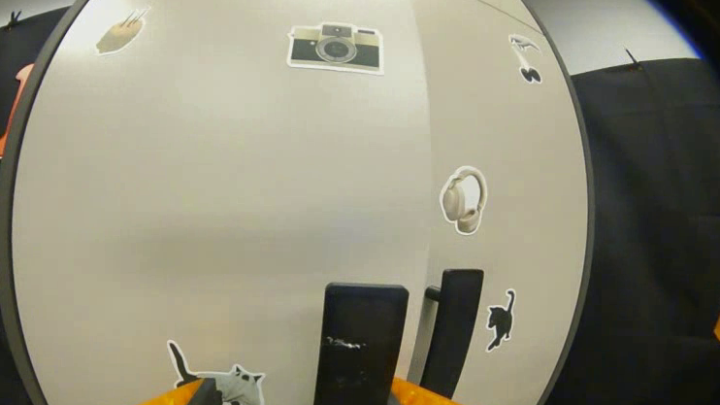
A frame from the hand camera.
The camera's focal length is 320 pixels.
Q1. distance from camera to the surface at x=122, y=269 in centimeters? Tell me briefly.
A1. Looks like 12.4 cm.

Q2. How far away from the viewer does the surface at x=269, y=185 sit in centimeters? Tell me briefly.
A2. It's about 14.9 cm away.

Q3. Can you estimate how far the surface at x=91, y=314 is from the surface at x=302, y=171 in centimeters? Tell me briefly.
A3. 15.3 cm

Q4. Out of the surface at x=250, y=49 and the surface at x=91, y=314, which is closer in? Tell me briefly.
A4. The surface at x=91, y=314, I think.

